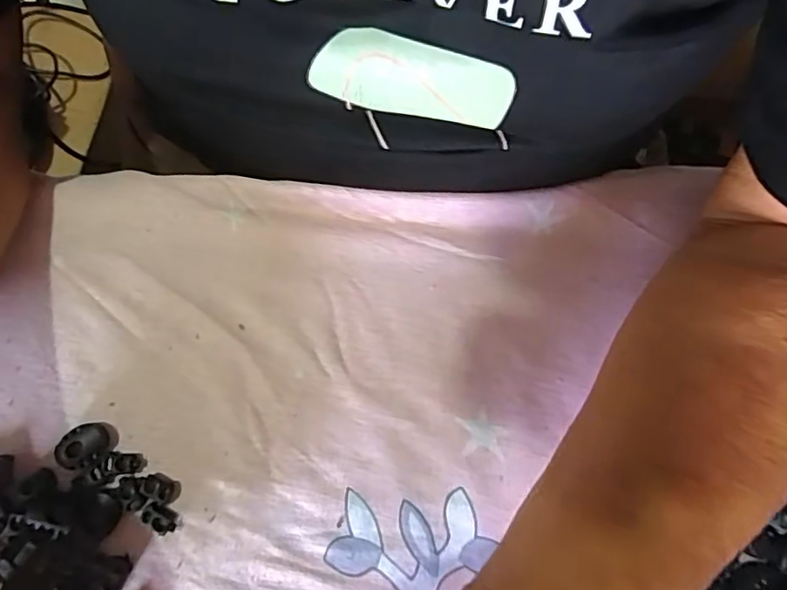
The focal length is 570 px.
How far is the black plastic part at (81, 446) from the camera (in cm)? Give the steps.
Opposite edges: (56, 462), (114, 428)
True size ≈ 3.1 cm
Size in pixels = √((114 - 56)² + (462 - 428)²) = 67 px
Depth = focal length · true size / size in pixels = 570 · 3.1 / 67 = 26.4 cm
